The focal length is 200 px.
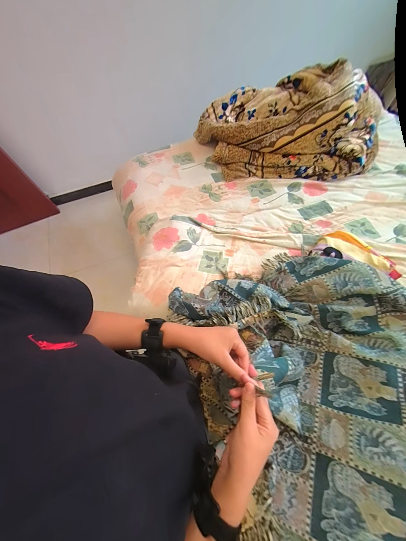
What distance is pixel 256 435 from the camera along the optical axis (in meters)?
0.273

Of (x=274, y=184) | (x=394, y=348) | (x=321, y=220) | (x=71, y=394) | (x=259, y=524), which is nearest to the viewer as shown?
(x=71, y=394)

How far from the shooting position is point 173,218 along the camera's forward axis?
96.7 centimetres

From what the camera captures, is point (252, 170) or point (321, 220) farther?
point (252, 170)

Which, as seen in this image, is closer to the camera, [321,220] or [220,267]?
[220,267]

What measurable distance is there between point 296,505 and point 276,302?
1.704ft

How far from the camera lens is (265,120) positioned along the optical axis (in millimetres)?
1013

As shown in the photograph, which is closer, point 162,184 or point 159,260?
point 159,260

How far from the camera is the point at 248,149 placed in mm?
1076

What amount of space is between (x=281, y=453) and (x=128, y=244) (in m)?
1.427

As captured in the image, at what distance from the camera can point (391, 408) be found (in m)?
0.555

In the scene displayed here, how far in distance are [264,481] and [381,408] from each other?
1.228 feet

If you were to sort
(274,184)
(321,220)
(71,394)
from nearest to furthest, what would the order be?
(71,394) < (321,220) < (274,184)

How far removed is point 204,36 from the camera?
0.757m

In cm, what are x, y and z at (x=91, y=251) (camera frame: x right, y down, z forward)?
(-84.6, -14.2, 155.9)

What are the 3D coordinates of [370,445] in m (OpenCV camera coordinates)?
(0.417, 0.437, 0.510)

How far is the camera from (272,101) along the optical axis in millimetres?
1103

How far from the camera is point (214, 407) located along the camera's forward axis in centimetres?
69.3

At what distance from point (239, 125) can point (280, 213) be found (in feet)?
1.687

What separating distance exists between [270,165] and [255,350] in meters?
0.944

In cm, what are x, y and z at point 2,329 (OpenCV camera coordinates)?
(-15.6, 4.6, 15.9)

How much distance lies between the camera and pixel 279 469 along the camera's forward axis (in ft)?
1.824

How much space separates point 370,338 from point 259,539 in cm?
63.4
